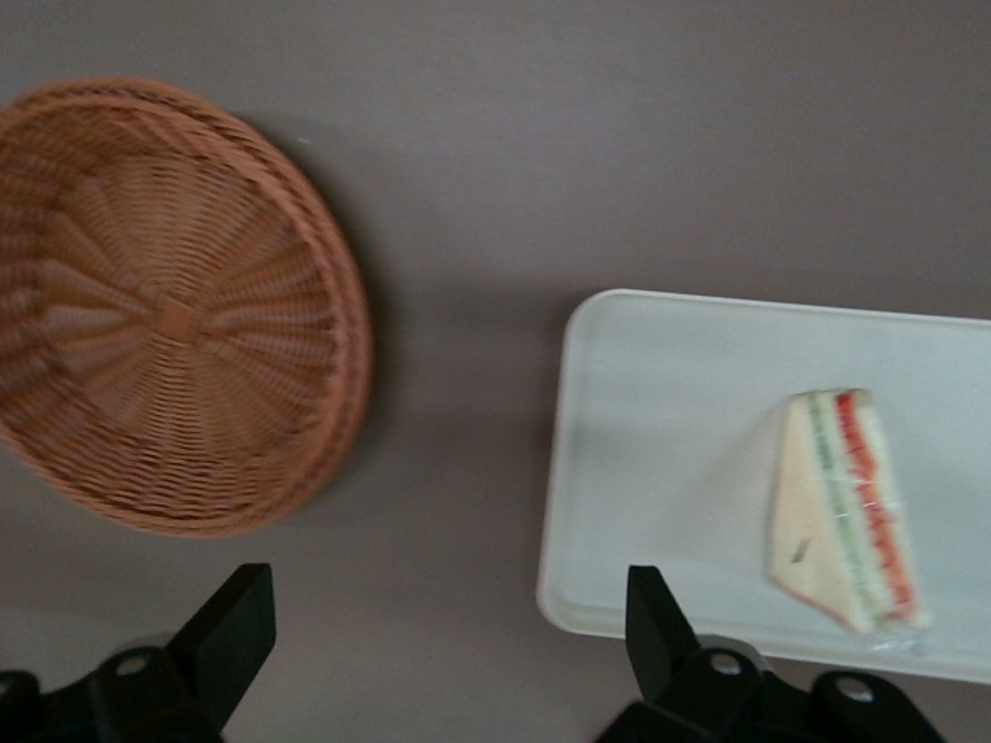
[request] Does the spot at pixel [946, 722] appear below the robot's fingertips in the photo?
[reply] yes
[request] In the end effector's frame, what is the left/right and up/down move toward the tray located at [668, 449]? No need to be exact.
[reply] right: 13 centimeters and down: 4 centimeters
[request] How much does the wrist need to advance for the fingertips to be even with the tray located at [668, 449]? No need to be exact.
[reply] about 25 centimeters
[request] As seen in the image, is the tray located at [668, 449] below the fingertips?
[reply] no
